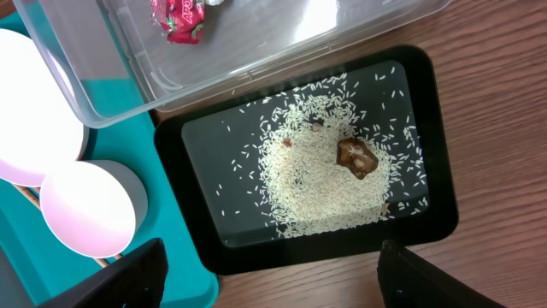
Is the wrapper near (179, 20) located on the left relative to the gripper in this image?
Yes.
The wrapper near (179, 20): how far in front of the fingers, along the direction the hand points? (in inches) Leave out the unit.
7.7
